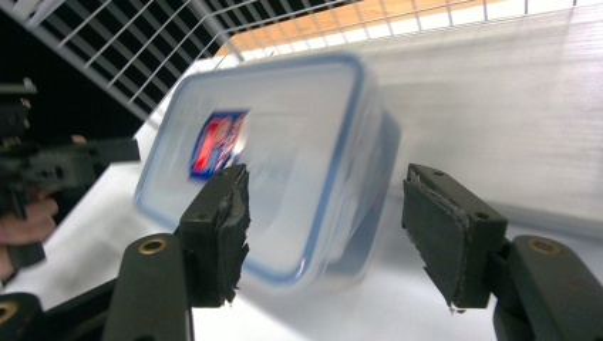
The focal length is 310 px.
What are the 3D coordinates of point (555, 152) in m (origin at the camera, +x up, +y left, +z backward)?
(0.009, -0.136, -0.164)

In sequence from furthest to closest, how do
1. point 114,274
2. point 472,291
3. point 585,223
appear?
1. point 114,274
2. point 585,223
3. point 472,291

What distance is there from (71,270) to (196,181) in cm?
28.3

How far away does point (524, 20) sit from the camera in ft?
0.762

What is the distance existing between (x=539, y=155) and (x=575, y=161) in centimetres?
1.5

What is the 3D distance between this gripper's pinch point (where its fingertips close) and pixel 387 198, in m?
0.106

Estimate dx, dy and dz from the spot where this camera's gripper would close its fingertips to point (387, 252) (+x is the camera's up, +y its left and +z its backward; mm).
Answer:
(-43, -43, -74)

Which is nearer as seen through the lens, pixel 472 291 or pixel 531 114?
pixel 472 291

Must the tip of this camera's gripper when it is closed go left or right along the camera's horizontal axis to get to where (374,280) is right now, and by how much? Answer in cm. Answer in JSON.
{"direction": "right", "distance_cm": 3.4}

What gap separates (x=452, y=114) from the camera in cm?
21.6

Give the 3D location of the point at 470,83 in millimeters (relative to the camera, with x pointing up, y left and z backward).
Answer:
(63, -123, -224)

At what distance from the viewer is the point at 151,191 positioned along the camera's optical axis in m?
0.241

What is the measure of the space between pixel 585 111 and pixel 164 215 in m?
0.267

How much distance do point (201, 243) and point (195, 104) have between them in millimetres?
192

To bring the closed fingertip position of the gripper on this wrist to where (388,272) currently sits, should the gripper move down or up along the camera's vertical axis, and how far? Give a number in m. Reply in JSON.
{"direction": "down", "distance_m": 0.053}

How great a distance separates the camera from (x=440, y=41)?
0.265 m

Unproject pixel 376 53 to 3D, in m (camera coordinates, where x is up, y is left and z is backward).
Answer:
(0.114, -0.074, -0.302)

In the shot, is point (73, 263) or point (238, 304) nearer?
point (238, 304)

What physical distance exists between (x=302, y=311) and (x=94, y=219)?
0.351 m

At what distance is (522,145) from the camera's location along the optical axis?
0.576 feet

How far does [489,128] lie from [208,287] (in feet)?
0.635

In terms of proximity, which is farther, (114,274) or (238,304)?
(114,274)

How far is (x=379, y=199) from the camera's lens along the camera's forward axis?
20.9cm

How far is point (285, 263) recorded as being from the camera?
14.3cm

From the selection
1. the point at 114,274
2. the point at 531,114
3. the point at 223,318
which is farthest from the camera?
the point at 114,274

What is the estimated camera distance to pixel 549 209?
0.490ft

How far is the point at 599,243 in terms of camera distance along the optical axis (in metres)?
0.137
